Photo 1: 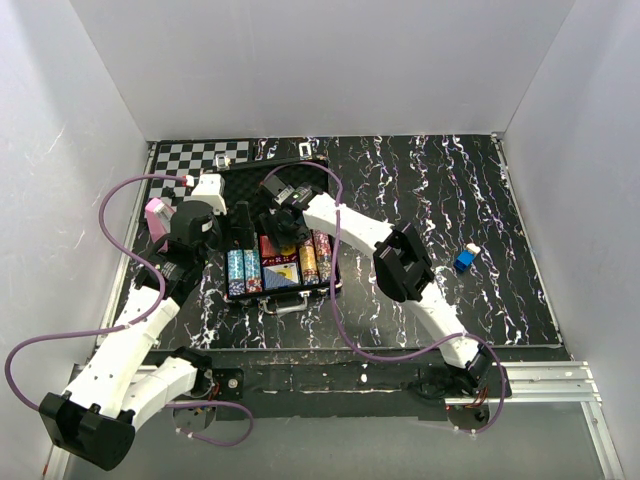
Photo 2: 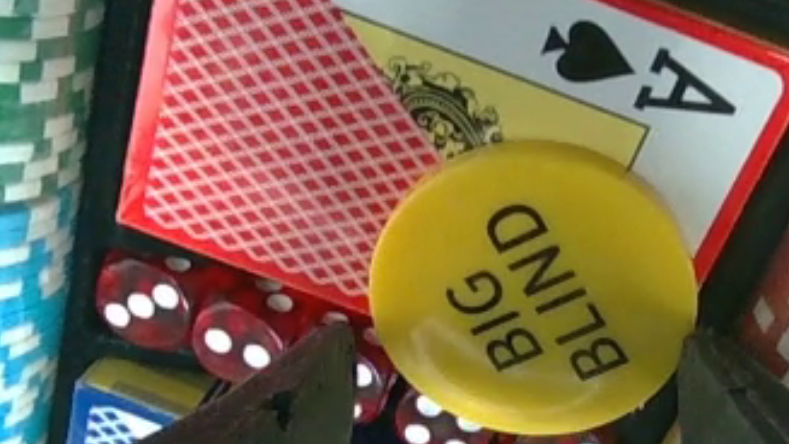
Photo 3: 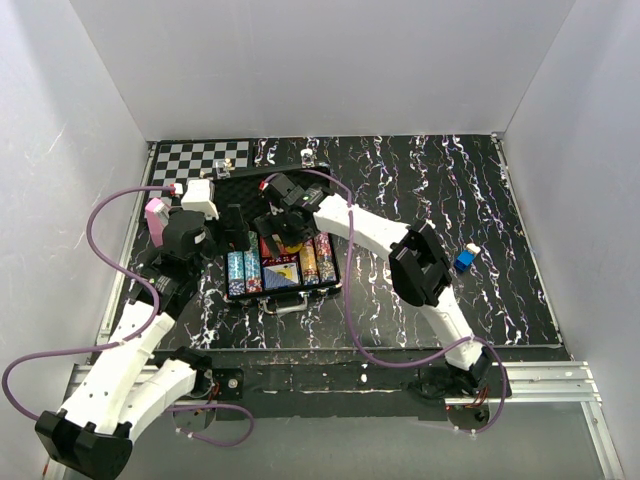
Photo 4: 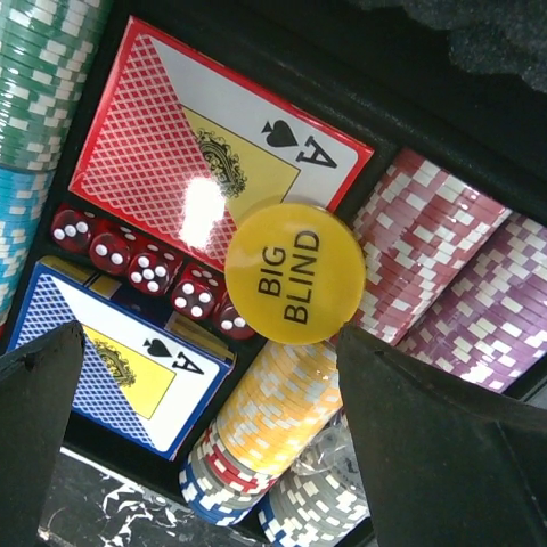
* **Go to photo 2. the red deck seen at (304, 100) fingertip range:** 0.050 metres
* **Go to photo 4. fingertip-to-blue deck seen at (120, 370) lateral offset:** 0.038 metres to the left
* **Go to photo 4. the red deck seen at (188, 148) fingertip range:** 0.066 metres
